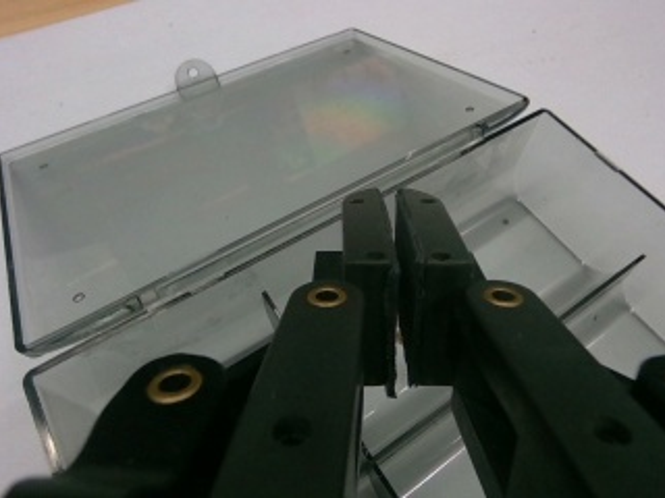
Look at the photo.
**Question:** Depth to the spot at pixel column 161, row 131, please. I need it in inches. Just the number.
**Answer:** 8.4

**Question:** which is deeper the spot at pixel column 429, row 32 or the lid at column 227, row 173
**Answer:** spot at pixel column 429, row 32

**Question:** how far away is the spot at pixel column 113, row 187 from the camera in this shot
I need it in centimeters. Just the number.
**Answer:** 19.5

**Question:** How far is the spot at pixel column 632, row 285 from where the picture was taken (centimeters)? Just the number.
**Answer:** 16.3

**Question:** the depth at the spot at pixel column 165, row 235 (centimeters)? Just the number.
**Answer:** 18.1

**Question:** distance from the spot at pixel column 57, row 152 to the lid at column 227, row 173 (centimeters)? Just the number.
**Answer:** 7.7

